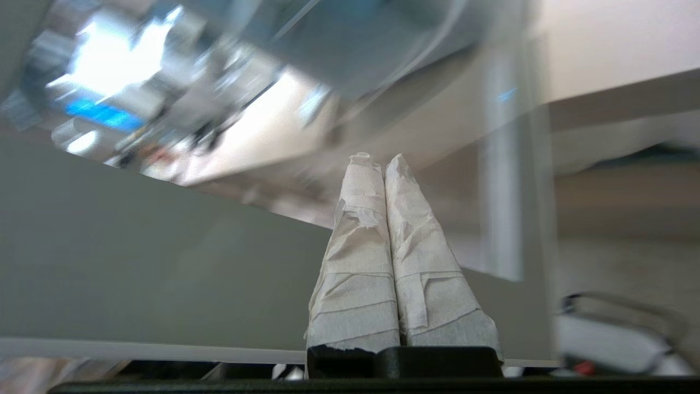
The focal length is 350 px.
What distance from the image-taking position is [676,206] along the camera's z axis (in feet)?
2.253

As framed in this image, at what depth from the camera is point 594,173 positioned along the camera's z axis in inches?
31.58

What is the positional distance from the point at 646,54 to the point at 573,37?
0.084 meters

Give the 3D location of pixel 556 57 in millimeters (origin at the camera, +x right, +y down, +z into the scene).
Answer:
(241, -165, 412)

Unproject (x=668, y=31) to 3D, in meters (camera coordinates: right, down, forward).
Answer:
(0.295, -0.155, 0.328)

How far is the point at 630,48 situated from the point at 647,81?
0.136 ft

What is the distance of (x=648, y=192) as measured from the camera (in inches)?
28.26

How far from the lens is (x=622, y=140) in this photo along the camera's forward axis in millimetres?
654

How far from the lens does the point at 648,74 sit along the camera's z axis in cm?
33.0

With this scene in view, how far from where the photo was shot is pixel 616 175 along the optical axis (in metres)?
0.767

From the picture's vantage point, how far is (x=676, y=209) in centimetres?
70.2

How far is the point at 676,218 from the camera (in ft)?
2.423

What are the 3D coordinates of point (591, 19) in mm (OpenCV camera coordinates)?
(267, -197, 390)

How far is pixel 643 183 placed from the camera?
0.728 meters
